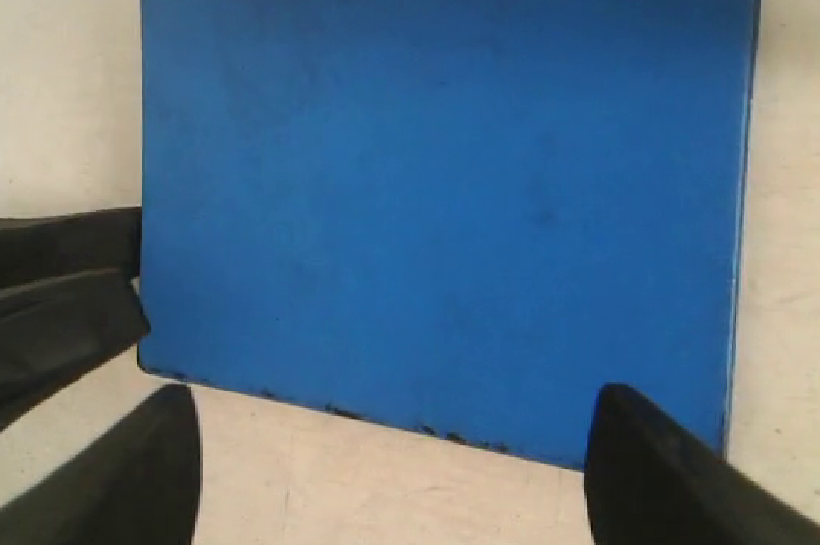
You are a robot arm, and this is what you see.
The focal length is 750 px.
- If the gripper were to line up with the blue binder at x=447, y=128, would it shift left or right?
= right
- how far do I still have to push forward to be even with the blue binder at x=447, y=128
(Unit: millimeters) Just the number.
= 97
